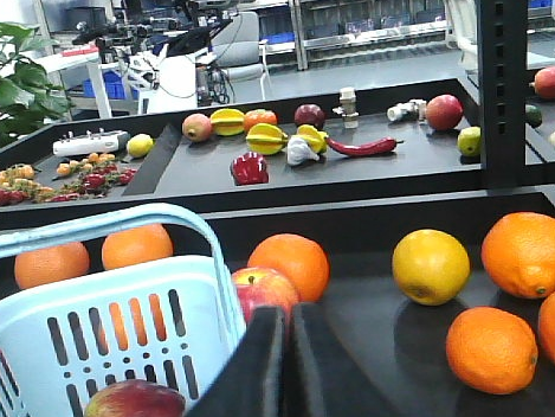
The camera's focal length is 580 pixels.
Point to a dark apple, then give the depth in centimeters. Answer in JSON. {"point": [133, 414], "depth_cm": 45}
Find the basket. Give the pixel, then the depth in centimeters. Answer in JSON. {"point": [121, 328], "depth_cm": 52}
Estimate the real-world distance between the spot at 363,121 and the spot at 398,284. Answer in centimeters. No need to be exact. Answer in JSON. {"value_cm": 82}
